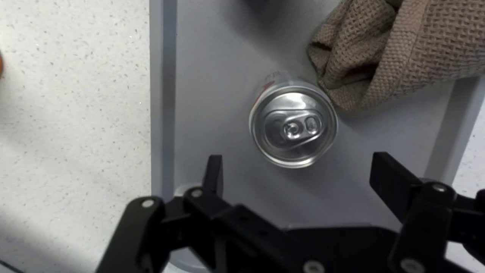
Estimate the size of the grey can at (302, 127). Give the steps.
Real size ≈ 5.6 cm
Opposite edges: (253, 103), (332, 143)
Size in pixels = sqrt((332 - 253)^2 + (143 - 103)^2) = 89 px
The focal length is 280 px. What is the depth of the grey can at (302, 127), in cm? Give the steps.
Distance from the camera = focal length * real size / size in pixels = 280 * 5.6 / 89 = 17.6 cm
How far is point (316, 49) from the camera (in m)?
0.251
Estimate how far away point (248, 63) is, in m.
0.266
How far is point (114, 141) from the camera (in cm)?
30.1
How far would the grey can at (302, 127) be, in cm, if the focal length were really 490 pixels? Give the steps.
Distance from the camera = focal length * real size / size in pixels = 490 * 5.6 / 89 = 30.8 cm
